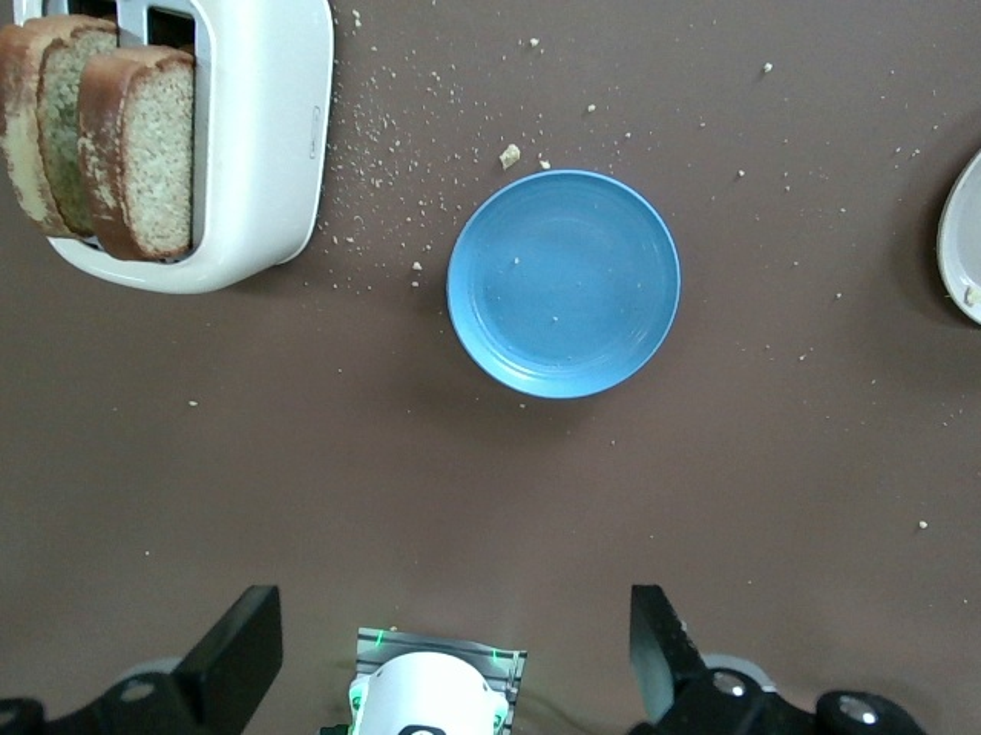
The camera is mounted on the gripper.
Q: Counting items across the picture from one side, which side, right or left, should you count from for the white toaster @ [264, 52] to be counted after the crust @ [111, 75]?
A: left
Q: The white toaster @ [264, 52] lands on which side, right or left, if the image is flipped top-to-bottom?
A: left
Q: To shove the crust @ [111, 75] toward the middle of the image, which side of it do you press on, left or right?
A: left
